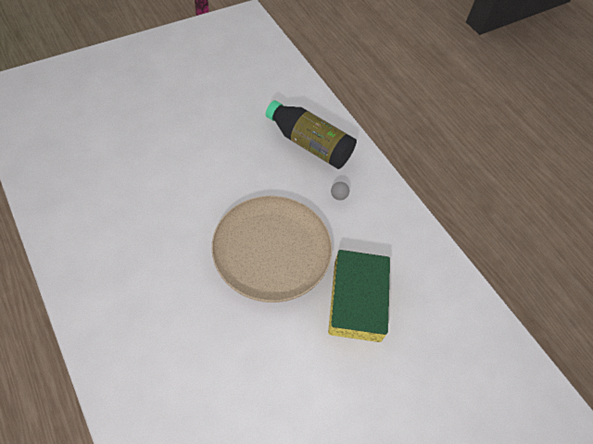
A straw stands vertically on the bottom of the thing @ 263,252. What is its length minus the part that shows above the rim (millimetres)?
approximately 20 mm

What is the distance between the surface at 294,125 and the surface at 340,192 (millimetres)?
approximately 128 mm

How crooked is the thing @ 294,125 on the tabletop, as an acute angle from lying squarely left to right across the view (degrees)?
approximately 36 degrees

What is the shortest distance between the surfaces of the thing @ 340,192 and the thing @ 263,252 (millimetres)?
approximately 45 mm

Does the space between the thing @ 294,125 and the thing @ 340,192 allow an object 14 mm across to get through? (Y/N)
Y

